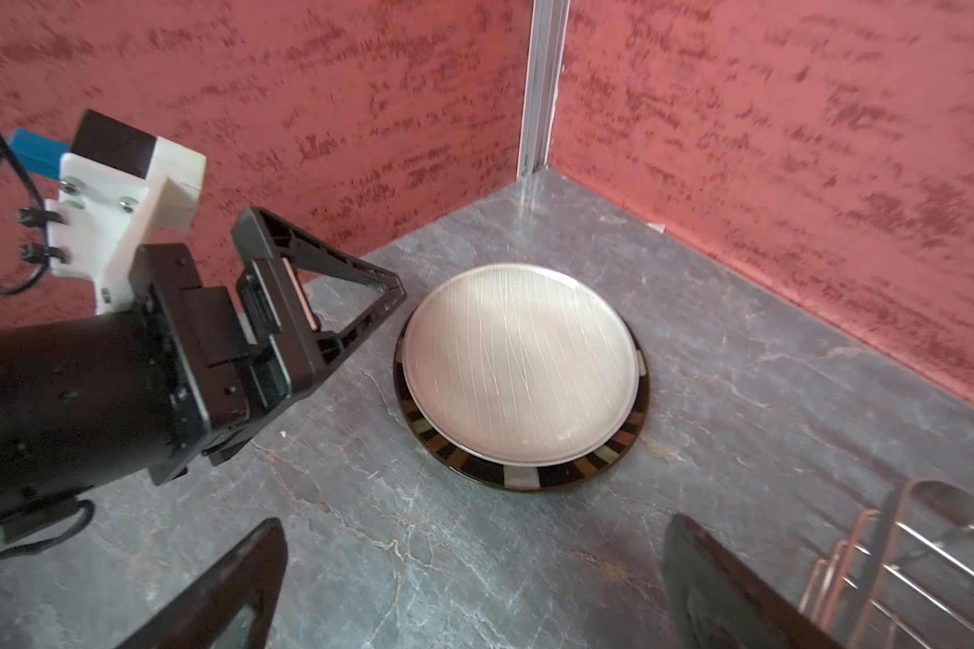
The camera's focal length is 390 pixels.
- Looking at this photo, is the off-white plate at pixel (519,364) or the striped plate at pixel (522,479) farther from where the picture was taken? Tell me briefly.
- Looks like the off-white plate.
- Estimate the off-white plate at pixel (519,364)'s real width, not how big it looks in the image. Report lengths in mm. Tell me briefly.
- That'd be about 202 mm.
- Please determine how far apart the striped plate at pixel (522,479) and the off-white plate at pixel (519,364) are. Report lengths in mm. Tell me briefly.
- The distance is about 103 mm.
